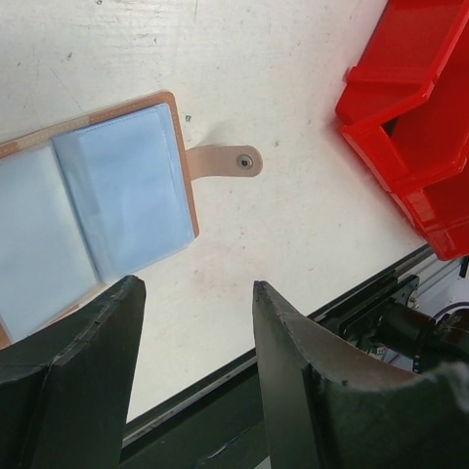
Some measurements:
Would a small pan to the right move the card holder at (56, 210) closer to the edge of the picture?
Options: yes | no
Answer: yes
If the card holder at (56, 210) were knocked straight sideways toward the closer of the photo's left and right edges, which edge would it head for, right or left?
Options: left | right
Answer: left
